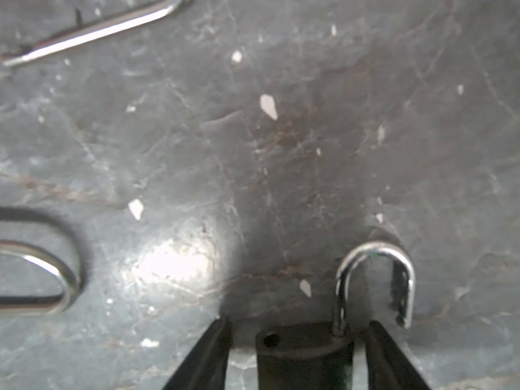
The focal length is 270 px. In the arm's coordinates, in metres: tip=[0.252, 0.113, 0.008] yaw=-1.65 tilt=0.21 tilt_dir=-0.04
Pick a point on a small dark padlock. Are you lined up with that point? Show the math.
Small dark padlock: at (304, 367)
Going straight down, the gripper lands at: (294, 333)
Gap right in the image ≈ 0.003 m
Gap up in the image ≈ -0.003 m
Image right, in the arm's axes = (cos(yaw), sin(yaw)) = (cos(-1.65), sin(-1.65)) = (-0.079, -0.997)
Image up, in the arm's axes = (-sin(yaw), cos(yaw)) = (0.997, -0.079)
Move = gap right × image right + gap up × image up = 0.003 × (-0.079, -0.997) + (-0.003) × (0.997, -0.079) = (-0.003, -0.003) m
New position = tip + move = (0.252, 0.113) + (-0.003, -0.003) = (0.249, 0.110) m
Distance to move = √((-0.003)² + (-0.003)²) = 0.004 m
Lined up (within 0.02 m)? 0.004 < 0.02, so yes
